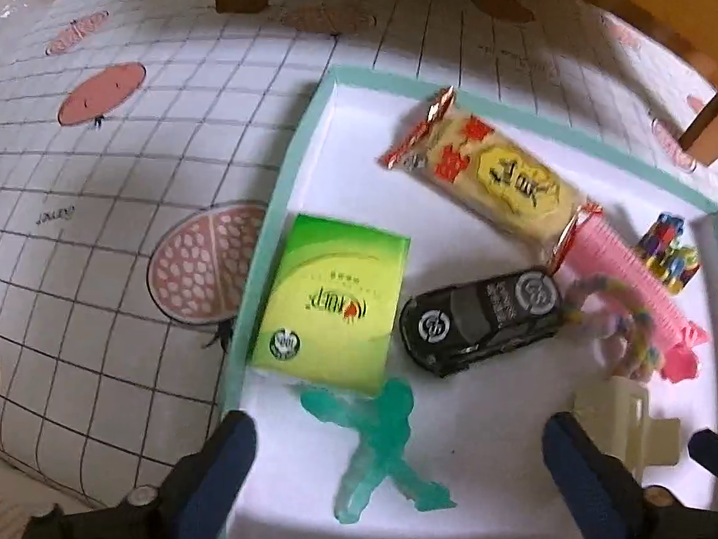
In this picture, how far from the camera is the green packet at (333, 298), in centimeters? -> The green packet at (333, 298) sits about 13.9 centimeters away.
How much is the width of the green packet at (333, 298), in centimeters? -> Just about 4.6 centimeters.
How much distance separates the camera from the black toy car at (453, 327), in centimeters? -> I'd estimate 14.9 centimeters.
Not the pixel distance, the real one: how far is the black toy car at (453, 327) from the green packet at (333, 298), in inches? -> approx 1.8 inches
